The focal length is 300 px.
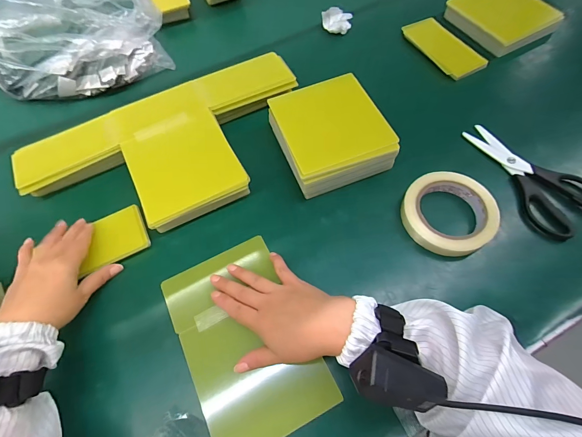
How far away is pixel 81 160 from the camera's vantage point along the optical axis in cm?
43.4

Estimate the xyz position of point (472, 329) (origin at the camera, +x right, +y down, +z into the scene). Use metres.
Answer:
(0.160, 0.098, 0.269)

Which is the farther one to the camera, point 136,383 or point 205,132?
point 205,132

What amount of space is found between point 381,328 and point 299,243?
15.9cm

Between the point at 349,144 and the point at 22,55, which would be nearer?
the point at 349,144

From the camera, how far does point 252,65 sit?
1.577ft

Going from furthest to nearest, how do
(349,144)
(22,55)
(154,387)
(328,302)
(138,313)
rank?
(22,55), (349,144), (138,313), (154,387), (328,302)

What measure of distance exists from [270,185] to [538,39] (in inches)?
20.06

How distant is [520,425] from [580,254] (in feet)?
0.795

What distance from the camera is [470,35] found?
0.541 m

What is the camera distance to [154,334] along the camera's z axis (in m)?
0.354

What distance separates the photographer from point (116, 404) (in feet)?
1.064

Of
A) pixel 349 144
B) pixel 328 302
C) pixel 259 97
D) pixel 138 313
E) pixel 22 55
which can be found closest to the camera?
pixel 328 302

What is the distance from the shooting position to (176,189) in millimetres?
400

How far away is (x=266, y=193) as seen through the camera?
429 mm

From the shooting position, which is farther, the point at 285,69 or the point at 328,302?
the point at 285,69

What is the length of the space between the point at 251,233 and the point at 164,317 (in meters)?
0.144

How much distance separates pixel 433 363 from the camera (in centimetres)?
26.1

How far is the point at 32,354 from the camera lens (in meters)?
0.287

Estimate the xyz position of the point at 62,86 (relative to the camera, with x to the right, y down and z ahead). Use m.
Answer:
(-0.384, -0.223, 0.514)

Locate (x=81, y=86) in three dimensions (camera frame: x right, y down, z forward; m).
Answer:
(-0.358, -0.225, 0.519)

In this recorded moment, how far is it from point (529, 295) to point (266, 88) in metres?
0.436

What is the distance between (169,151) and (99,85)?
9.18 inches
